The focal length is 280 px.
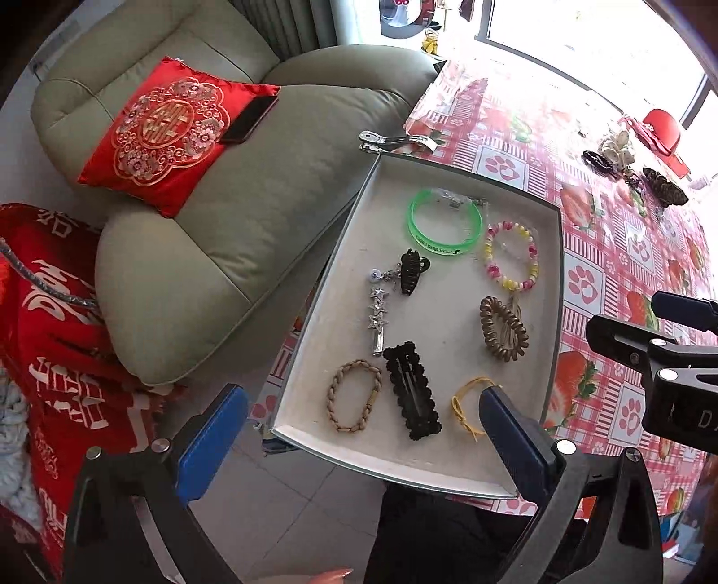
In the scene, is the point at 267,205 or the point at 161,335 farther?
the point at 267,205

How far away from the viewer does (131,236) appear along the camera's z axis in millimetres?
411

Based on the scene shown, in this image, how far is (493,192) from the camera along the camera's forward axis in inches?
10.14

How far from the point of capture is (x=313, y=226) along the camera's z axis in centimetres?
45.1

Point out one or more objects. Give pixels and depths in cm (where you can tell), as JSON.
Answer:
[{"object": "green bangle", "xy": [444, 225]}, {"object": "yellow hair tie", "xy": [467, 404]}, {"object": "white tray", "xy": [558, 288], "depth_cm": 21.5}, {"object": "green armchair", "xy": [216, 252], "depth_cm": 40.8}, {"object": "red cushion", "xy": [166, 135], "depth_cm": 41.1}, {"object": "brown spiral hair tie", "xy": [503, 328]}]

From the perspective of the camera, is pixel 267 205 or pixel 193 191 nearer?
pixel 267 205

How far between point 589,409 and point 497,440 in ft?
0.752

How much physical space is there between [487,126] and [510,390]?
369mm

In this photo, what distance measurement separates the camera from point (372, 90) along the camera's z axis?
48.2 centimetres

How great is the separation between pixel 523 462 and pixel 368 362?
17.2 cm

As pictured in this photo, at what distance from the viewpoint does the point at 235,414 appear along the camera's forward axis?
0.305ft

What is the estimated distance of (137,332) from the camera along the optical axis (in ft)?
1.120

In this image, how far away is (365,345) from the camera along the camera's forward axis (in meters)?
0.237

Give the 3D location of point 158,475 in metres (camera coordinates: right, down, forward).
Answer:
(-0.056, 0.047, 0.050)

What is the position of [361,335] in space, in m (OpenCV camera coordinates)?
(-0.001, 0.025, 0.240)

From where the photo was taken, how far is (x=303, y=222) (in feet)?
1.436

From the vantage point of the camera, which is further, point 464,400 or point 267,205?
point 267,205

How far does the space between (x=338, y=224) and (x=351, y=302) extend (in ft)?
0.917
